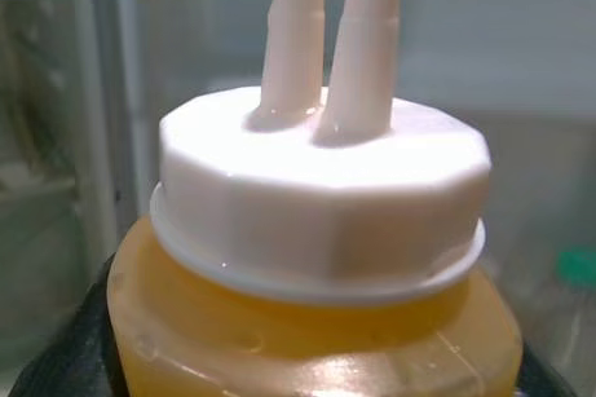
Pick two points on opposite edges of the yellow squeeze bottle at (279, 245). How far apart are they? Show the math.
Actual size ≈ 4.6 cm
Opposite edges: (110, 274), (480, 212)
Apparent size = √((480 − 110)² + (274 − 212)²) = 375 px
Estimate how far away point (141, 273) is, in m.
0.065
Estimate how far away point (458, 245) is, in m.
0.061
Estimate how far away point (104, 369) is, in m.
0.060
